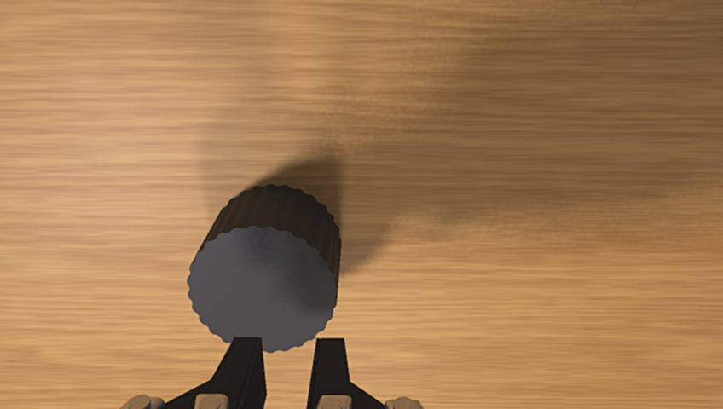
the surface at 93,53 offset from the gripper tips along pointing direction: 6 centimetres
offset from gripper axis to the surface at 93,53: 6 centimetres left, then 7 centimetres up
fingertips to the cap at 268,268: 3 centimetres
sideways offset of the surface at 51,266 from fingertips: 9 centimetres left
